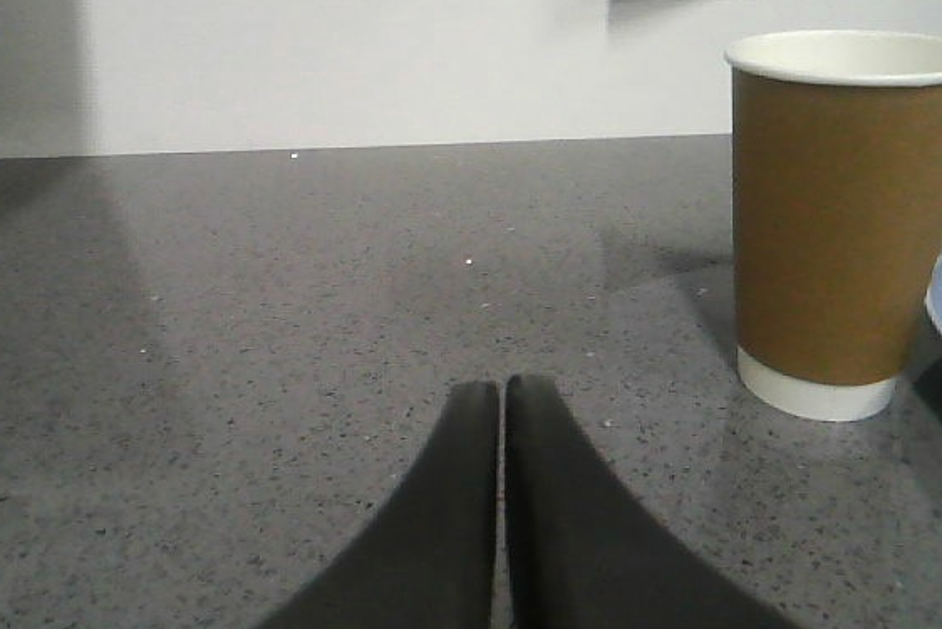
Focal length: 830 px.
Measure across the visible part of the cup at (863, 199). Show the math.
Physical size ≈ 14.4 cm
Edges: (863, 31), (863, 418)
Apparent size = 418 - 31 = 387 px
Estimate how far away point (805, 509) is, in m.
0.255
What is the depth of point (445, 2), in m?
0.605
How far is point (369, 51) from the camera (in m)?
0.614
